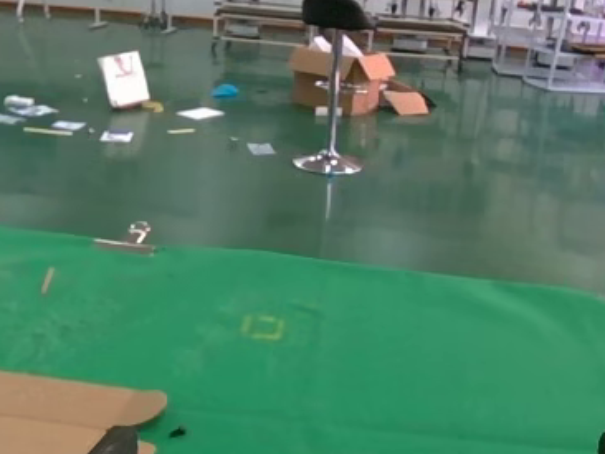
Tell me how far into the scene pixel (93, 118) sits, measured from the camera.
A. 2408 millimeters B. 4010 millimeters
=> B
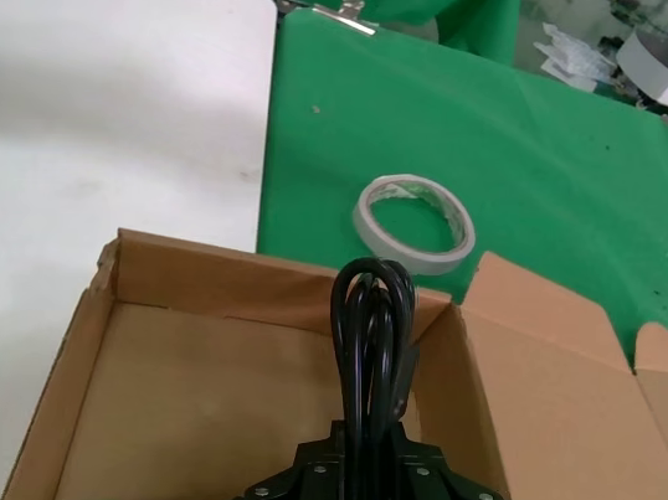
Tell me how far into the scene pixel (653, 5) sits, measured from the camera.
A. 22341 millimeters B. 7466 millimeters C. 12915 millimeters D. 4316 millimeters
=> D
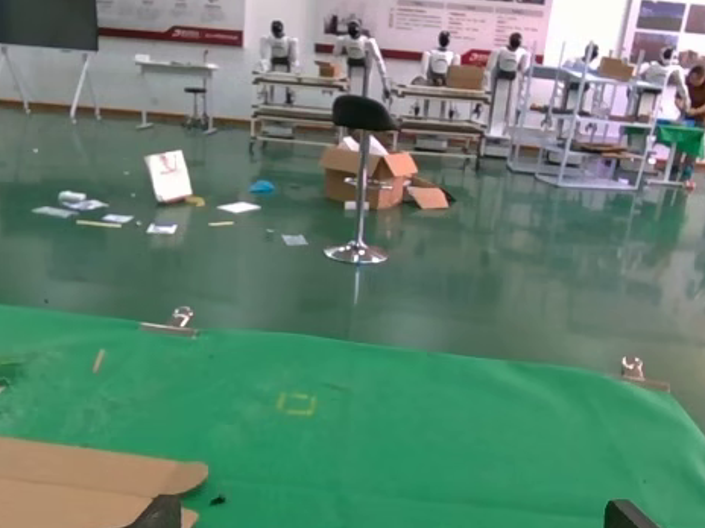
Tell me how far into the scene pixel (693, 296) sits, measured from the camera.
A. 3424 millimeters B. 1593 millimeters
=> A
